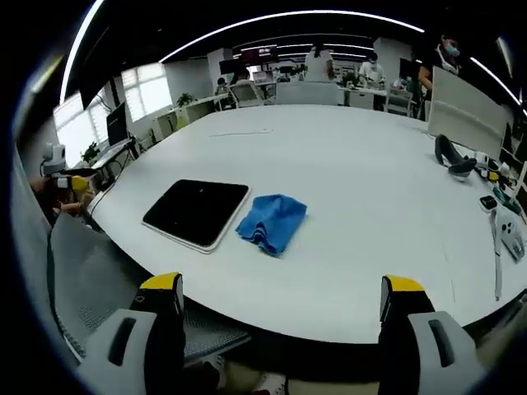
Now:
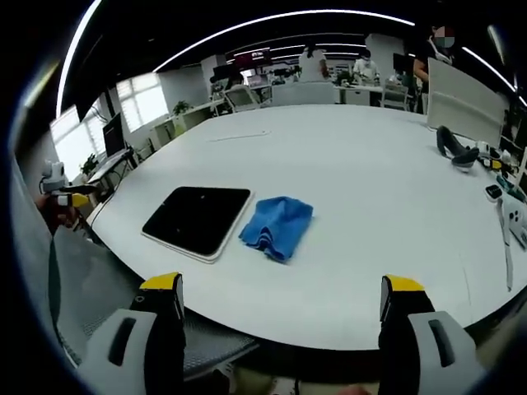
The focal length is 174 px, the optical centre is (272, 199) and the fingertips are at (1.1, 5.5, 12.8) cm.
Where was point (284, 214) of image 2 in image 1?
[279, 211]
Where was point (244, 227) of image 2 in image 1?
[241, 221]
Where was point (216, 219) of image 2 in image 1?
[214, 212]
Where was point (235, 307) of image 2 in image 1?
[229, 297]
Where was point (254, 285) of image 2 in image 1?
[248, 277]
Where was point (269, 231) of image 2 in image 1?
[264, 226]
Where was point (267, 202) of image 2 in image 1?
[263, 199]
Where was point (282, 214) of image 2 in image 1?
[277, 210]
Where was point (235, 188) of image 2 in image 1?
[233, 184]
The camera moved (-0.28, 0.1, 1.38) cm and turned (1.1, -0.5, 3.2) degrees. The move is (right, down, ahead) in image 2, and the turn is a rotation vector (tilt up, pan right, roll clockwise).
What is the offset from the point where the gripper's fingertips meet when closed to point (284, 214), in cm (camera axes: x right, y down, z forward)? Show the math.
Same point in image 1: (279, 211)
Lens distortion: small
Corrected for the turn = (279, 211) rotated by (-1.1, 0.5, -3.2) degrees = (281, 214)
Shift in x = 281 - 284 = -3 px, too small to triangulate
Estimated depth ≈ 25.1 cm
Right of the camera = (x - centre x) * depth / focal length = (284 - 272) * 25.1 / 174 = 1.7 cm
Down from the camera = (y - centre y) * depth / focal length = (214 - 199) * 25.1 / 174 = 2.2 cm
From the fingertips = (right, down, depth) - fingertips = (1.7, 2.2, 25.1) - (1.1, 5.5, 12.8) = (0.6, -3.3, 12.3) cm
Would closing now pinch that exact spot? no
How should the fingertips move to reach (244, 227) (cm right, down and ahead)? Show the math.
Same point in image 1: (241, 221)
Lens distortion: small
Corrected for the turn = (241, 221) rotated by (-1.1, 0.5, -3.2) degrees = (244, 226)
Shift in y = 226 - 227 = -1 px, too small to triangulate
Estimated depth ≈ 25.5 cm
Right of the camera = (x - centre x) * depth / focal length = (244 - 272) * 25.5 / 174 = -4.1 cm
Down from the camera = (y - centre y) * depth / focal length = (227 - 199) * 25.5 / 174 = 4.1 cm
From the fingertips = (right, down, depth) - fingertips = (-4.1, 4.1, 25.5) - (1.1, 5.5, 12.8) = (-5.2, -1.4, 12.7) cm
Would closing now pinch that exact spot? no
